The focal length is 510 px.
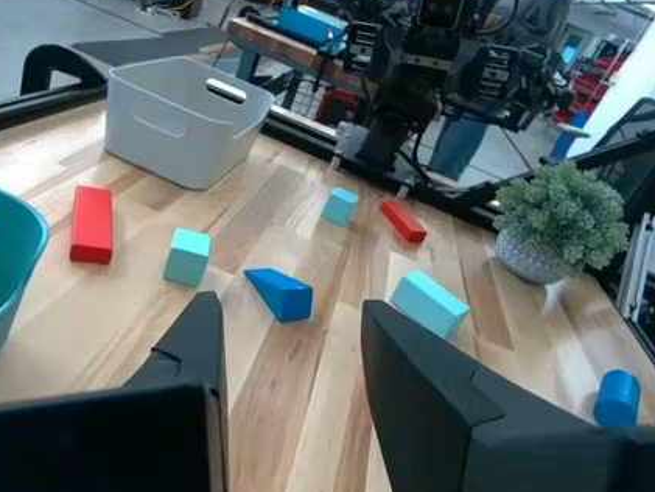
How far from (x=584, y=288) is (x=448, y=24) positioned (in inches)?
15.93

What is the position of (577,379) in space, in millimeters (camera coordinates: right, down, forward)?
(237, 126, 500)

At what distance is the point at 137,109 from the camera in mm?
481

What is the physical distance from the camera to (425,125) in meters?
0.72

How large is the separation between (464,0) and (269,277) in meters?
0.37

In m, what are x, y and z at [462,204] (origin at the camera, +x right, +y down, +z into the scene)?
(0.199, -0.062, 0.768)

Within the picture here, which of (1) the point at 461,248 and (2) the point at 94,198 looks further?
(1) the point at 461,248

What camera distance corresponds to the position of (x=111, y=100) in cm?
48.3

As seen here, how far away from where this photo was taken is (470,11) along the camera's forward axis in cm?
55.6

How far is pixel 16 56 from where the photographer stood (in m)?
2.94

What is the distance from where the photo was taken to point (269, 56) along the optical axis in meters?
1.71

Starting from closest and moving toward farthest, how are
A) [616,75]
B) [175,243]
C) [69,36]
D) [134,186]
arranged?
[175,243] < [134,186] < [69,36] < [616,75]

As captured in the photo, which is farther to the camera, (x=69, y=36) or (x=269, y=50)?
(x=69, y=36)

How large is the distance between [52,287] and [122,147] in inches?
8.85

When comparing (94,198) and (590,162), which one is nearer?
(94,198)

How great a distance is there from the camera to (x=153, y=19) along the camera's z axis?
15.337ft

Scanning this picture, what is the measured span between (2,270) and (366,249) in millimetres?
369

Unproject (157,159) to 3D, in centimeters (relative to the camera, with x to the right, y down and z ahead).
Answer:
(-17.5, -8.9, 50.4)

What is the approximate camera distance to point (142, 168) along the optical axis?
0.51m

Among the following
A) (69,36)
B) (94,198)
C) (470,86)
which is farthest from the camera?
(69,36)

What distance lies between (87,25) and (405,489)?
185.75 inches

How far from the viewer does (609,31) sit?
154.34 inches

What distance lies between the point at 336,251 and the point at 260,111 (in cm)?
23.4
